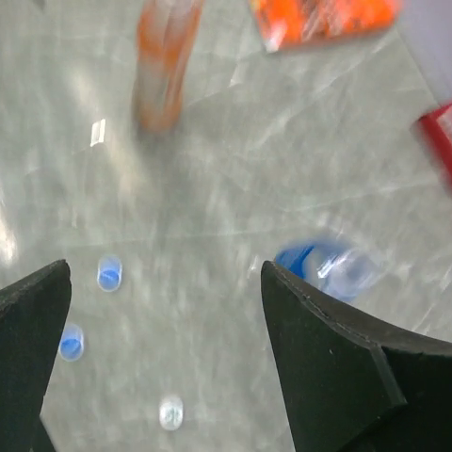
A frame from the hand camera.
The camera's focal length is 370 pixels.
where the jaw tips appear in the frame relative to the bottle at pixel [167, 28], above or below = below
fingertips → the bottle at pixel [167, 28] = 239 mm
